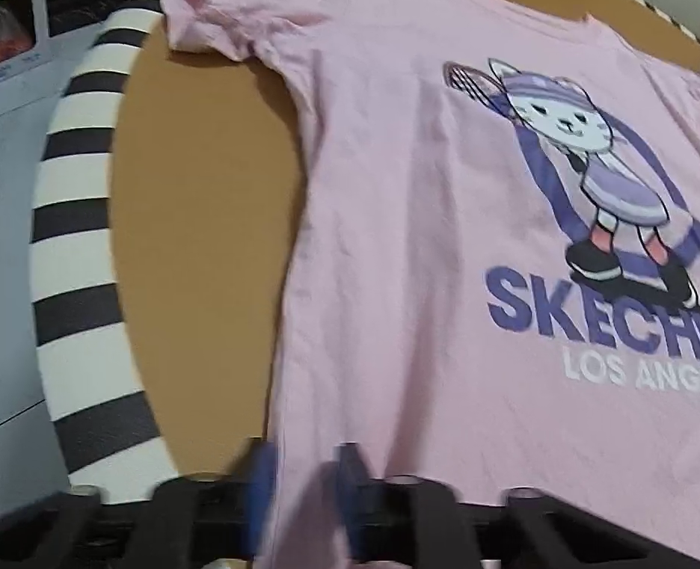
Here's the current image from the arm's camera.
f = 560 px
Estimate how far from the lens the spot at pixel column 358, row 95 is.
The spot at pixel column 358, row 95 sits about 10.7 in away.

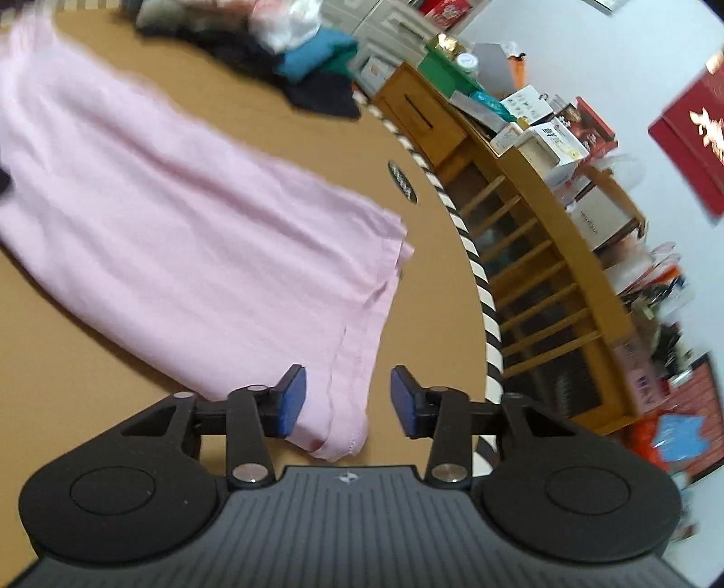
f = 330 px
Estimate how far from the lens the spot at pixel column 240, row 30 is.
The spot at pixel column 240, row 30 sits about 13.3 in away.

